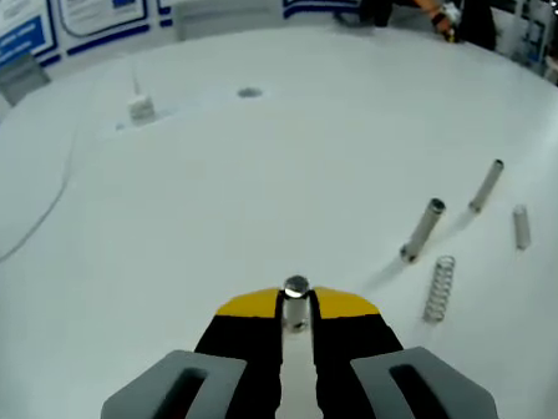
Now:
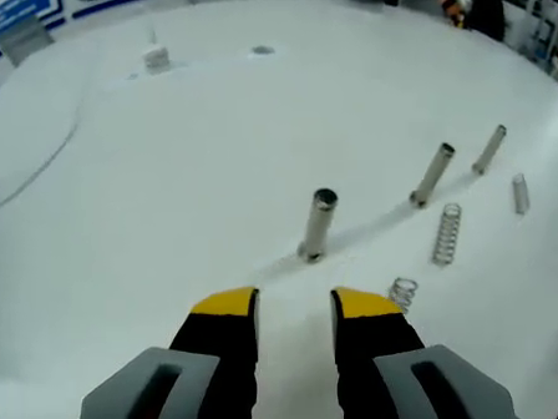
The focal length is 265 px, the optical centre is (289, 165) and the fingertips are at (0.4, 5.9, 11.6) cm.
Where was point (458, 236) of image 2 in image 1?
[453, 287]
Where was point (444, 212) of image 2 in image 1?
[438, 265]
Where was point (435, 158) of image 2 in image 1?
[425, 214]
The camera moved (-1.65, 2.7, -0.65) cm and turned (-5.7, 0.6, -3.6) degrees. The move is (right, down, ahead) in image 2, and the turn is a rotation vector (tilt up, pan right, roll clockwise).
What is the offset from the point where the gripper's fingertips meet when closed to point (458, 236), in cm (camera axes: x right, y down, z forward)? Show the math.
Match in image 1: (453, 287)
Lens distortion: too large to triangulate
Depth by eye ≈ 17.6 cm
Right of the camera ≈ 13.6 cm
Down from the camera ≈ 5.7 cm
From the fingertips = (right, down, depth) - fingertips = (13.6, 5.7, 17.6) - (0.4, 5.9, 11.6) = (13.2, -0.2, 6.0) cm
Would the fingertips close on that exact spot? no
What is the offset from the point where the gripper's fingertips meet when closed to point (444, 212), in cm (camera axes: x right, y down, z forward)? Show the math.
Match in image 1: (438, 265)
Lens distortion: too large to triangulate
Depth by eye ≈ 18.5 cm
Right of the camera ≈ 12.5 cm
Down from the camera ≈ 3.8 cm
From the fingertips = (right, down, depth) - fingertips = (12.5, 3.8, 18.5) - (0.4, 5.9, 11.6) = (12.1, -2.1, 6.9) cm
Would the fingertips close on that exact spot? no
